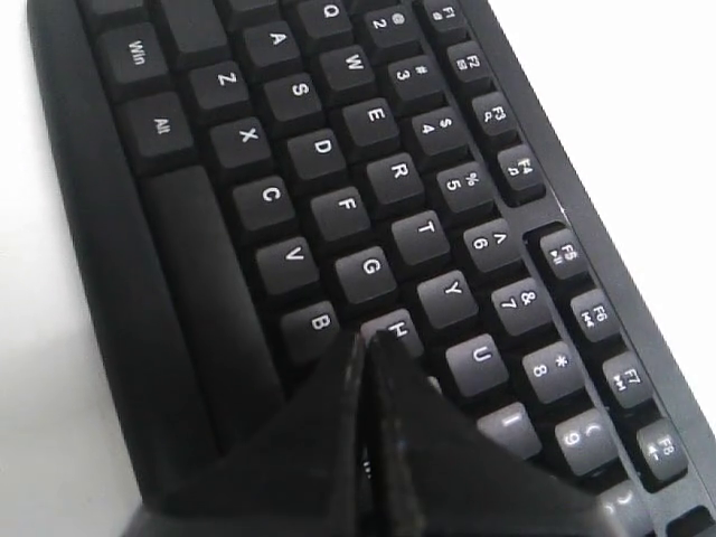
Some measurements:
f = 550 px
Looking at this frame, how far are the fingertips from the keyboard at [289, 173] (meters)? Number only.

0.068

